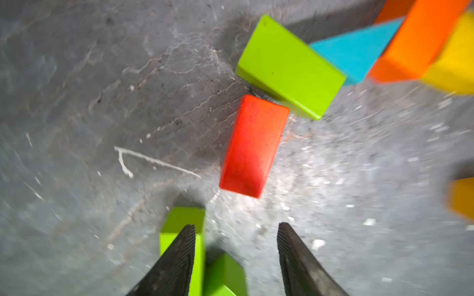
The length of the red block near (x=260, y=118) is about 5.7 cm.
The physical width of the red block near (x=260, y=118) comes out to 2.9 cm.
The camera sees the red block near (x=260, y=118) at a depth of 9.9 cm.
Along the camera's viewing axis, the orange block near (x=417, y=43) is 9.5 cm out.
